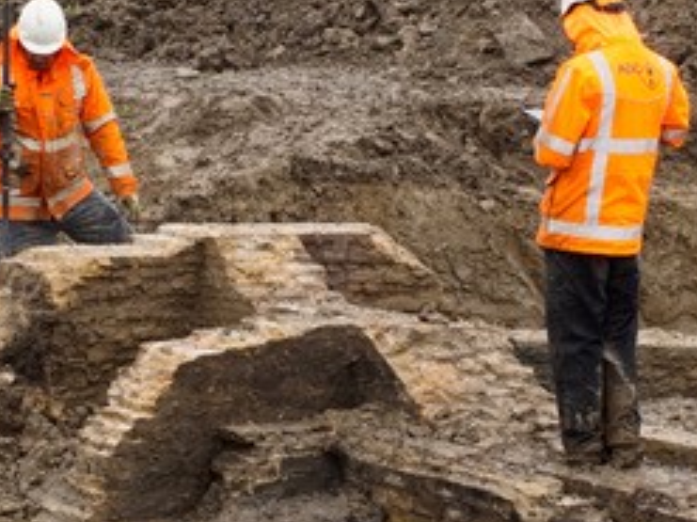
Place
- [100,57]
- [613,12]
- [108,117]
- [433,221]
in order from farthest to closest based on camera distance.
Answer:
[100,57]
[433,221]
[108,117]
[613,12]

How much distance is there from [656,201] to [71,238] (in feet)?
15.9

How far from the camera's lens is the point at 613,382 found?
389 inches

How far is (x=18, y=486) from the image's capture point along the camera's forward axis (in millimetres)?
10997

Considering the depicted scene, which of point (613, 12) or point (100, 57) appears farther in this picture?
point (100, 57)

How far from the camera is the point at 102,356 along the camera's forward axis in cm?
1133

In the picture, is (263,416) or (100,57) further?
(100,57)

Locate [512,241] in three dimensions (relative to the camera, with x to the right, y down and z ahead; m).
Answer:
(1.12, -0.14, 15.63)

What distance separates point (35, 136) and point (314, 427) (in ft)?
8.47

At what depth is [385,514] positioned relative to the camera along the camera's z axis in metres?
10.3

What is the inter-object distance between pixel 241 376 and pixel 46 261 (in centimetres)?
124

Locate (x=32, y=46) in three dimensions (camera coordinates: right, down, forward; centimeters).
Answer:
(-168, -114, 1216)

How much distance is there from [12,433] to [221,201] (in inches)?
149

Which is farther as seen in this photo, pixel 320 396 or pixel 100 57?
pixel 100 57

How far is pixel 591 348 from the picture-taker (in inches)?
393

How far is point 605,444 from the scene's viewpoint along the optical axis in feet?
32.7

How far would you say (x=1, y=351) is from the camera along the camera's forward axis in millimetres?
11317

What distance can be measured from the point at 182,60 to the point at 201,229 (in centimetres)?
815

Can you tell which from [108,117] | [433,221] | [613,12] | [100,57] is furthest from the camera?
[100,57]

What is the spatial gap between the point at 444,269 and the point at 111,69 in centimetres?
501

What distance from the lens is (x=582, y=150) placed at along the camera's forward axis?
31.7 ft

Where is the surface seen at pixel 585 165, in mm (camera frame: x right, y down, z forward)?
(1007, -407, 9684)

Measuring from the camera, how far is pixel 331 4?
66.3ft
